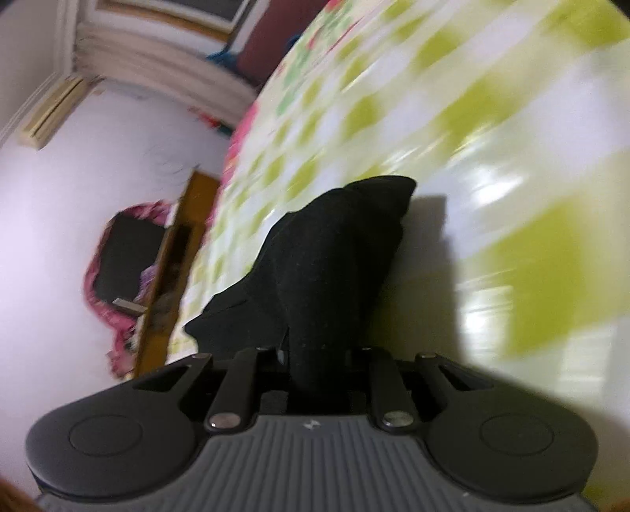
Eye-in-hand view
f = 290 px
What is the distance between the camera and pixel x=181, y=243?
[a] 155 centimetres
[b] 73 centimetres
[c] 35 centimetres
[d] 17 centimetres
a
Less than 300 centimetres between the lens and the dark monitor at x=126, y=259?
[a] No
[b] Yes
b
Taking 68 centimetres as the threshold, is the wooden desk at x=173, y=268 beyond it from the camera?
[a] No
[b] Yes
b
